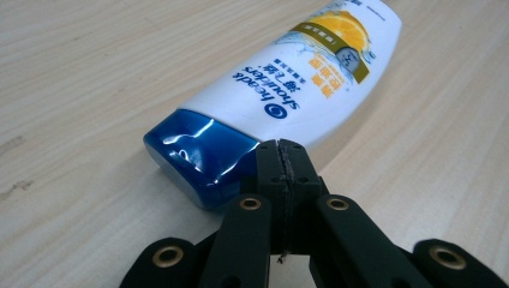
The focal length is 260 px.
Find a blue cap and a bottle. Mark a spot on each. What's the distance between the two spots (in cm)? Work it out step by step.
Blue cap: at (202, 153), depth ≈ 11.1 cm
Bottle: at (288, 95), depth ≈ 12.6 cm
Difference across the image ≈ 4.7 cm
Depth difference = 12.6 - 11.1 = 1.5 cm
Distance = √(difference across the image² + depth difference²) = √(4.7² + 1.5²) = 4.9 cm
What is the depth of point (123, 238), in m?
0.116
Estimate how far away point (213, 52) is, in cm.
18.0
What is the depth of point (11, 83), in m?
0.152
